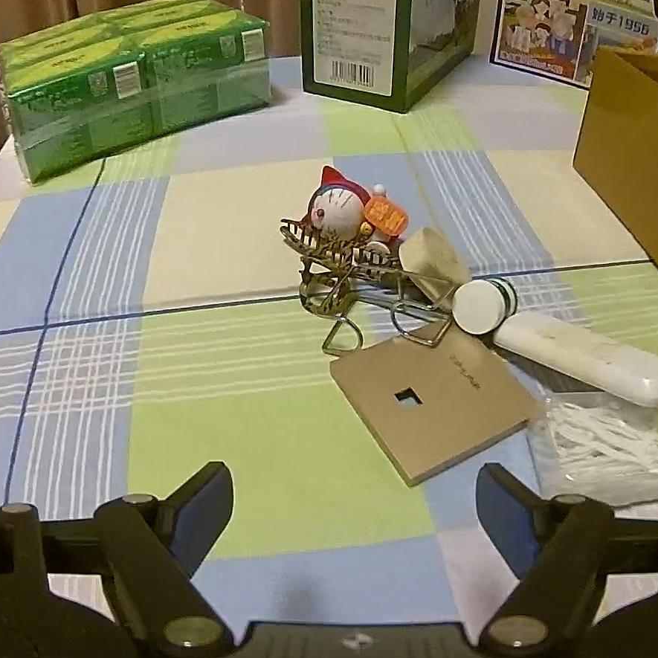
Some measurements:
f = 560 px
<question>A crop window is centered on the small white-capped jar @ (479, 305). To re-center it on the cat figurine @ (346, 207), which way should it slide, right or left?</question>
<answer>left</answer>
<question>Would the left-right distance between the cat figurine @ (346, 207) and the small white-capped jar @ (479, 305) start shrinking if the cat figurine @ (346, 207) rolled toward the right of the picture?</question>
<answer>yes</answer>
